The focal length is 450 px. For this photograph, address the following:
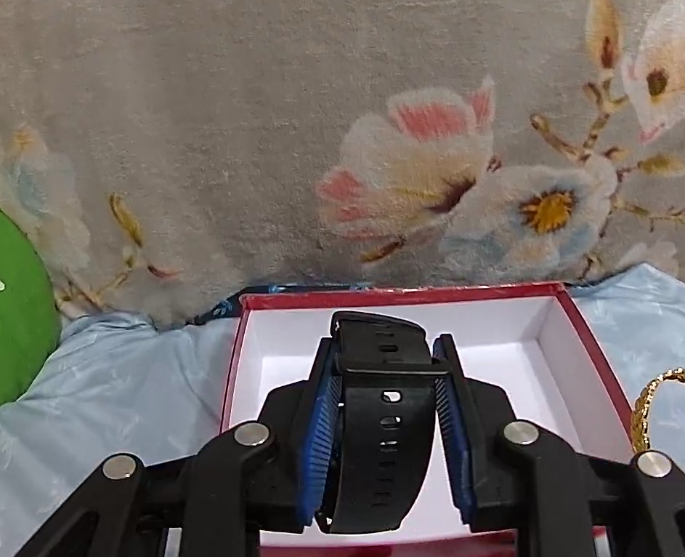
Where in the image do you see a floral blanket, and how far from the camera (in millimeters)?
[385,15], 316 millimeters

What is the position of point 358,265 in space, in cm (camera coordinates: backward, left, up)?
(-51.6, -1.8, 1.5)

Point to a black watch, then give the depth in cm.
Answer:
(378,430), 10.5 cm

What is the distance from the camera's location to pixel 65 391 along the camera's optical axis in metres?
0.44

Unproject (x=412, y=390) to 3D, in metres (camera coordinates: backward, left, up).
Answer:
(-0.103, -0.016, -0.027)

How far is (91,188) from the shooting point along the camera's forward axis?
0.42m

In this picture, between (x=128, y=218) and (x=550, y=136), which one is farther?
(x=128, y=218)

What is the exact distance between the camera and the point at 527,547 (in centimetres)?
5.1

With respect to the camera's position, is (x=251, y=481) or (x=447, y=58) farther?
(x=447, y=58)

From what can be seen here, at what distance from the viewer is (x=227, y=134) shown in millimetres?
392

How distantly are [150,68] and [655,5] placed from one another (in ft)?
1.60

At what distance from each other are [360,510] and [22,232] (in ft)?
1.86

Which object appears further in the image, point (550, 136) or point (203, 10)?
point (550, 136)

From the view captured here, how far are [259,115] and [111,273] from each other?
0.28m

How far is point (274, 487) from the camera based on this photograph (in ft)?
0.23

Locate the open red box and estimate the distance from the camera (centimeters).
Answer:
(585,335), 38.0 centimeters

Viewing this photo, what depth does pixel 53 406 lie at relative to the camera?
16.57 inches

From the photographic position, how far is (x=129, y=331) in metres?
0.53

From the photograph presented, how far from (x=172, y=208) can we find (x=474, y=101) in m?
0.32

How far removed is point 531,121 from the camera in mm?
391
